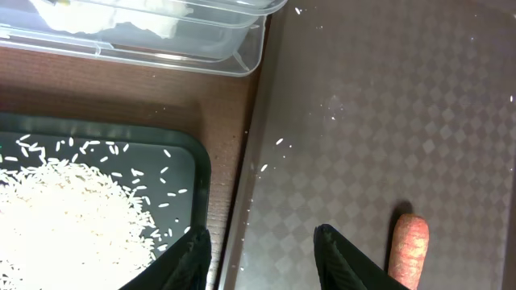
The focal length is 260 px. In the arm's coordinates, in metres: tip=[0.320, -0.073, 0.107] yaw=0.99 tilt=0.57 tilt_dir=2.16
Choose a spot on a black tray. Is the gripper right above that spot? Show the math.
Black tray: pixel (187, 174)
Going straight down, the gripper lands at: (223, 196)
Error right in the picture ≈ -0.027 m
Error up in the picture ≈ 0.017 m
Picture right, in the arm's axes = (cos(yaw), sin(yaw)) = (cos(0.99), sin(0.99)) = (0.549, 0.836)
Picture up, in the arm's axes = (-sin(yaw), cos(yaw)) = (-0.836, 0.549)
Move = error right * picture right + error up * picture up = -0.027 * (0.549, 0.836) + 0.017 * (-0.836, 0.549) = (-0.029, -0.013) m
Goal = tip + move = (0.320, -0.073) + (-0.029, -0.013) = (0.291, -0.086) m
Length of the move = sqrt((-0.029)^2 + (-0.013)^2) = 0.032 m
Lined up (within 0.02 m)? 0.032 >= 0.02, so no
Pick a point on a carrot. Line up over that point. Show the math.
Carrot: pixel (411, 237)
Going straight down, the gripper lands at: (223, 196)
Error right in the picture ≈ 0.155 m
Error up in the picture ≈ -0.035 m
Picture right, in the arm's axes = (cos(yaw), sin(yaw)) = (cos(0.99), sin(0.99)) = (0.549, 0.836)
Picture up, in the arm's axes = (-sin(yaw), cos(yaw)) = (-0.836, 0.549)
Move = error right * picture right + error up * picture up = 0.155 * (0.549, 0.836) + (-0.035) * (-0.836, 0.549) = (0.114, 0.110) m
Goal = tip + move = (0.320, -0.073) + (0.114, 0.110) = (0.434, 0.037) m
Length of the move = sqrt(0.114^2 + 0.110^2) = 0.158 m
Lined up to begin with (within 0.02 m)? 0.158 >= 0.02, so no
